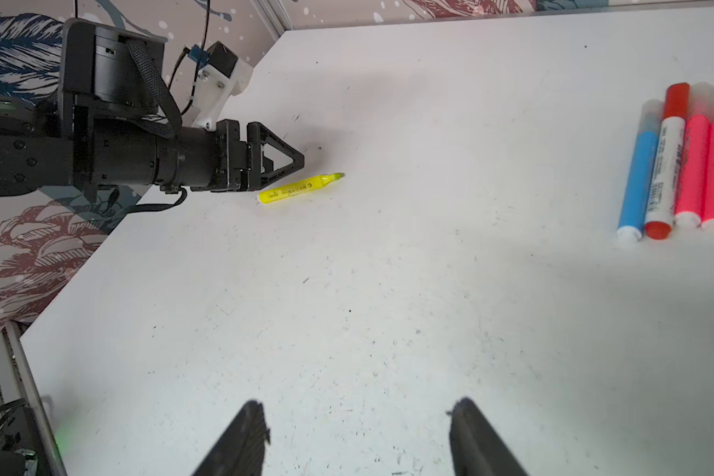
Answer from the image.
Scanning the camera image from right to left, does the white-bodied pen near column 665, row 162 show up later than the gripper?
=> No
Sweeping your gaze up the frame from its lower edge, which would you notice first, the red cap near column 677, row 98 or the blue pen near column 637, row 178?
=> The blue pen
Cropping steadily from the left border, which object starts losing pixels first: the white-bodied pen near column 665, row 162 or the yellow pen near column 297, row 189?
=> The yellow pen
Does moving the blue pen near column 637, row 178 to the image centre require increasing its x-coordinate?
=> No
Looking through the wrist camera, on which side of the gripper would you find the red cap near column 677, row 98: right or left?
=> Right
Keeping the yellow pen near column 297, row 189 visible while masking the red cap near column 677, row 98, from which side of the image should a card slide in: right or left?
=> Right
